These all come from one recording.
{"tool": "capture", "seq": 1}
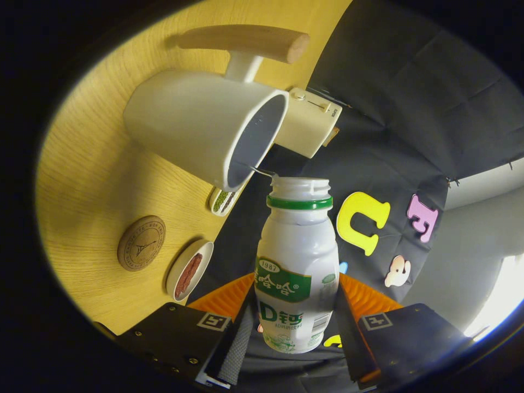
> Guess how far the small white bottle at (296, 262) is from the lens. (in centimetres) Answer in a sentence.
The camera is separated from the small white bottle at (296, 262) by 8.7cm.
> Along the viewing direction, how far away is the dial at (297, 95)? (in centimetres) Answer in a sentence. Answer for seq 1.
Looking through the camera, the dial at (297, 95) is about 37.7cm away.
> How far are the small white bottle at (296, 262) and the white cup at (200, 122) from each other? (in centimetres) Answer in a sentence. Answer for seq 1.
Between the small white bottle at (296, 262) and the white cup at (200, 122), the distance is 9.1cm.
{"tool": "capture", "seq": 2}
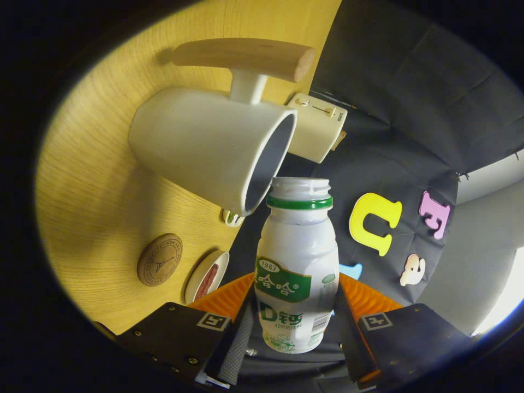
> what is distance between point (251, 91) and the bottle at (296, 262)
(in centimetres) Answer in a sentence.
The Euclidean distance from point (251, 91) to the bottle at (296, 262) measures 10.0cm.
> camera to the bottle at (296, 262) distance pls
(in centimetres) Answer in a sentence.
Seen from the camera, the bottle at (296, 262) lies at a depth of 8.7cm.
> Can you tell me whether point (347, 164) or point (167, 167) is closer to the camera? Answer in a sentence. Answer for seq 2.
When point (347, 164) and point (167, 167) are compared by distance to the camera, the closer is point (167, 167).
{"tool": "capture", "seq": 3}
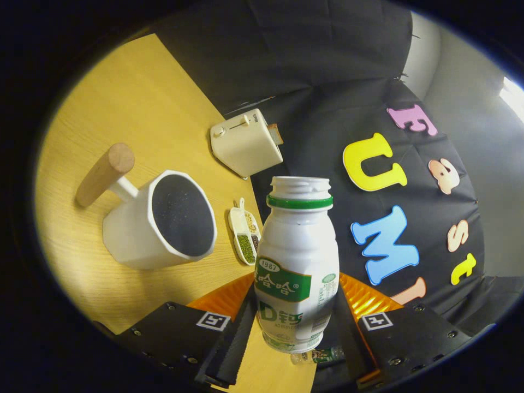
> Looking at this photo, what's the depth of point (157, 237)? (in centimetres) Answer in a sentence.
Relative to the camera, point (157, 237) sits at a depth of 9.6cm.
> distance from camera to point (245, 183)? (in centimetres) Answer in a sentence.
Point (245, 183) lies at roughly 64.0cm from the camera.
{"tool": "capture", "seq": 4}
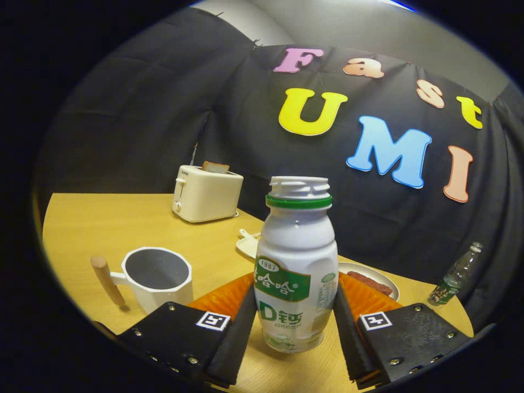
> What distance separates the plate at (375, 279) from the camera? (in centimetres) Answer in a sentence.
The photo places the plate at (375, 279) at a depth of 29.8cm.
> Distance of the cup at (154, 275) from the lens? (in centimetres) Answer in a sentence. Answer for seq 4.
By my estimate, the cup at (154, 275) is 16.3cm from the camera.
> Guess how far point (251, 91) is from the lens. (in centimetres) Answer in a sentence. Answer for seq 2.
Point (251, 91) is at a depth of 7.0cm.
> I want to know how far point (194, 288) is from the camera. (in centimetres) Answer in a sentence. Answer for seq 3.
By my estimate, point (194, 288) is 20.4cm from the camera.
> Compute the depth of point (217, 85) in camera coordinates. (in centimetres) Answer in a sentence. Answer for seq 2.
The estimated depth of point (217, 85) from the camera is 14.2cm.
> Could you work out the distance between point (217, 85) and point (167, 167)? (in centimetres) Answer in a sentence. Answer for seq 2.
The direct distance between point (217, 85) and point (167, 167) works out to 12.0cm.
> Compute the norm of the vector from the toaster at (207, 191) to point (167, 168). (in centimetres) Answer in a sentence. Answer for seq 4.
The toaster at (207, 191) and point (167, 168) sit about 54.6cm from each other.
